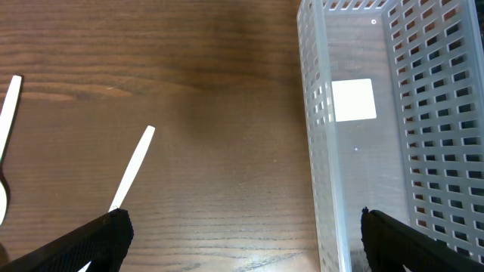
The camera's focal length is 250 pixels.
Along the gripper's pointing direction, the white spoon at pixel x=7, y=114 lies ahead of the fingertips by 16.8 centimeters.
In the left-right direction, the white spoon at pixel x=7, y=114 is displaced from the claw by 24.7 centimeters to the left.
